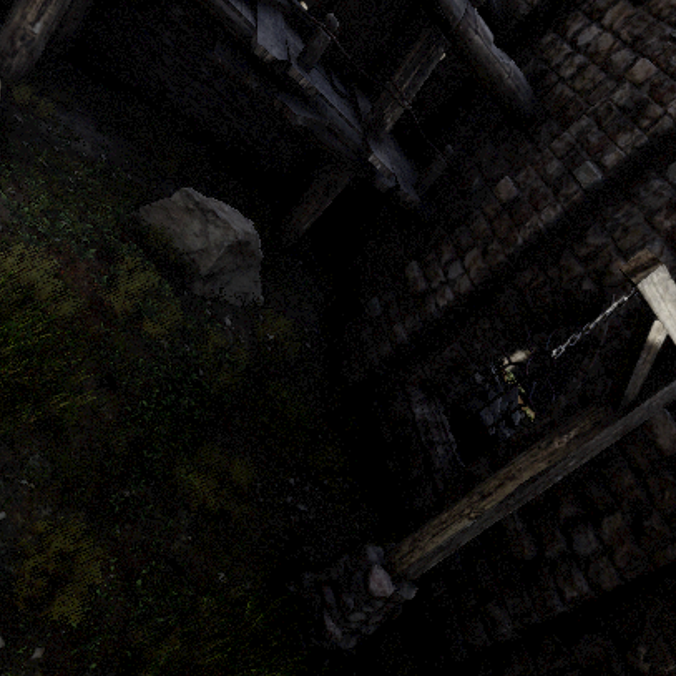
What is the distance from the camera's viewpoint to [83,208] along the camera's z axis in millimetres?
6597

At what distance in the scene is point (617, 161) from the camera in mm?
7220

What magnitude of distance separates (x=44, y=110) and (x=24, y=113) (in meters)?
0.37

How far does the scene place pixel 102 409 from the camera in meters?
5.28

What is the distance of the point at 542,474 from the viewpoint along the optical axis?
438 centimetres

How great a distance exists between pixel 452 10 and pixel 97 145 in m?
5.38

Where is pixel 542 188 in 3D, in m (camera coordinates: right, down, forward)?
(3.09, -2.19, 8.01)

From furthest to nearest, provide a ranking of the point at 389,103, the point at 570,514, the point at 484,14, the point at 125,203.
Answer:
the point at 484,14 > the point at 389,103 > the point at 125,203 > the point at 570,514

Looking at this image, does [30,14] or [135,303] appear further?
[30,14]

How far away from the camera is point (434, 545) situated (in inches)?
189

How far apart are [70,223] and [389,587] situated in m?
5.10

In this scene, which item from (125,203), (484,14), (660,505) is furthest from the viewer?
(484,14)

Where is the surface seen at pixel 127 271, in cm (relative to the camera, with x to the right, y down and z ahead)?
(-241, -72, 661)

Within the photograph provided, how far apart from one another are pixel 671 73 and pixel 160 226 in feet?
23.2

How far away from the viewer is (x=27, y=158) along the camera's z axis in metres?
6.63

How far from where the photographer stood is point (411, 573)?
4.99 metres

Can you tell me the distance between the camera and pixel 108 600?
178 inches

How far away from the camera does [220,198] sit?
951 cm

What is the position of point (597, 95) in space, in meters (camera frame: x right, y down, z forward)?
(4.11, -3.75, 8.49)

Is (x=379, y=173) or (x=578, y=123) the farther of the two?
(x=379, y=173)

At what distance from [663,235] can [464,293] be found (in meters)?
2.81

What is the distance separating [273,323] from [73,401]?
3715mm

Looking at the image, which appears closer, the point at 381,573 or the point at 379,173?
the point at 381,573
